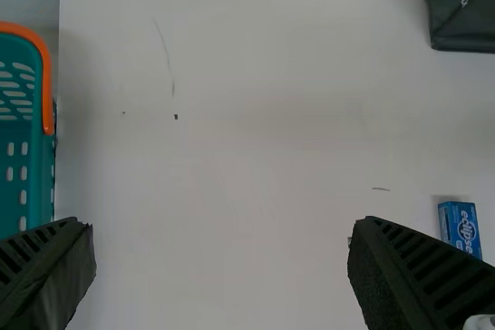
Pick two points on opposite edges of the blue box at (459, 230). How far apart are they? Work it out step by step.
True span ≈ 4.1 cm
Opposite edges: (440, 233), (477, 228)
Span in the image = √((477 - 440)² + (233 - 228)²) = 37 px
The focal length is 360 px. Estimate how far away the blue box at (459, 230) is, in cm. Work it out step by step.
Depth = focal length · true span / span in the image = 360 · 4.1 / 37 = 39.9 cm
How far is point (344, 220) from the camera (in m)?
0.41
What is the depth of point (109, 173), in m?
0.38
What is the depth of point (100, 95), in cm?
39.6
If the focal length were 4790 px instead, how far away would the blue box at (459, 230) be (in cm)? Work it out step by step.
Depth = focal length · true span / span in the image = 4790 · 4.1 / 37 = 530.8 cm
